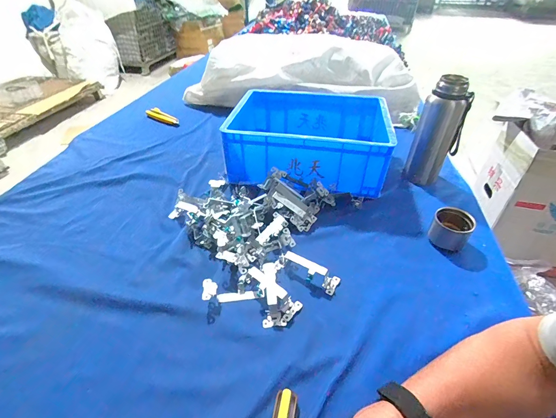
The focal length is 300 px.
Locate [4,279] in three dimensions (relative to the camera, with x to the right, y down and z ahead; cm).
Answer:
(-44.1, 11.3, 48.6)

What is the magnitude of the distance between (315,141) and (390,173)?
0.818ft

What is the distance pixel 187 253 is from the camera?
52.4 cm

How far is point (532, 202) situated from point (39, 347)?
139.2 centimetres

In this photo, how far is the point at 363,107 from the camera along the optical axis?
763 mm

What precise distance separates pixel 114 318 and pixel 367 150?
49.9 cm

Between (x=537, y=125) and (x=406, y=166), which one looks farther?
(x=537, y=125)

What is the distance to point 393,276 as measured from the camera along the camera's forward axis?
49.6cm

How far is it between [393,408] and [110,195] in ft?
2.088

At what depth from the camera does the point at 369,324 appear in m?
0.435

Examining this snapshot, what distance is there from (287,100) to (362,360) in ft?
2.056

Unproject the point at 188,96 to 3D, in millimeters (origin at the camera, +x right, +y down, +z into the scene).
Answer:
(-305, -382, 1027)

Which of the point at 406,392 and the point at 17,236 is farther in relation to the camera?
the point at 17,236

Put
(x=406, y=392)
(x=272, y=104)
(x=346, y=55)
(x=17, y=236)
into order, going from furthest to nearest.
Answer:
(x=346, y=55), (x=272, y=104), (x=17, y=236), (x=406, y=392)

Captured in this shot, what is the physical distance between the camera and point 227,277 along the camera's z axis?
1.572 feet

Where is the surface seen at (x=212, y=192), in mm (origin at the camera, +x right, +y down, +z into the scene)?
(-135, -35, 620)

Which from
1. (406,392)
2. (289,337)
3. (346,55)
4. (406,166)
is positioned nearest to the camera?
(406,392)

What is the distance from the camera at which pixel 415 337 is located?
40.8 cm

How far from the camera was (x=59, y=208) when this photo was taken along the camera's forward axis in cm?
62.2

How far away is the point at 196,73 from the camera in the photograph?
111.4 centimetres

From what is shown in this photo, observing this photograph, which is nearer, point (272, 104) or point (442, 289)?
point (442, 289)

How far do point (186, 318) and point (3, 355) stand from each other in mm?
235

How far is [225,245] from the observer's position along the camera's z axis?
0.499m
